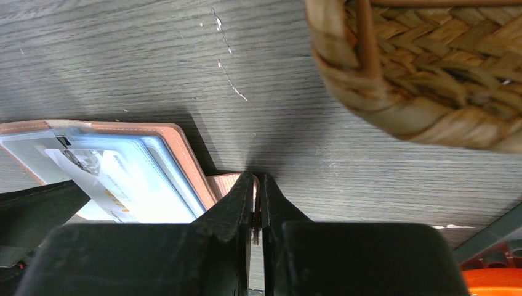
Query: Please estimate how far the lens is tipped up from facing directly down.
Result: 46 degrees.
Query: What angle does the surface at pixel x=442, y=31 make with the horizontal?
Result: 80 degrees.
